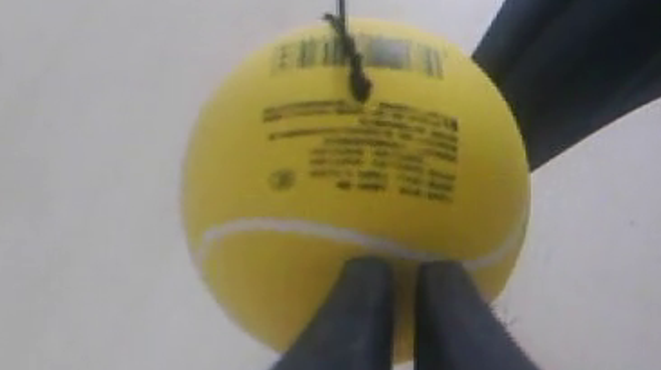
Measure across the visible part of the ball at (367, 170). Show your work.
Physical size ≈ 5.3 cm
Edge pixels: (183, 216), (519, 133)
Size in the image = sqrt((519 - 183)^2 + (216 - 133)^2) = 346 px
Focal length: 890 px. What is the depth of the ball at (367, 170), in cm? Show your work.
Distance from the camera = focal length * physical size / size in the image = 890 * 5.3 / 346 = 13.6 cm
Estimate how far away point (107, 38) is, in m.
0.44
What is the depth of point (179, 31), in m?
0.45
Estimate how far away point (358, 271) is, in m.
0.11
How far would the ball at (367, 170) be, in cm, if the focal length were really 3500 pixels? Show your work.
Distance from the camera = focal length * physical size / size in the image = 3500 * 5.3 / 346 = 53.6 cm
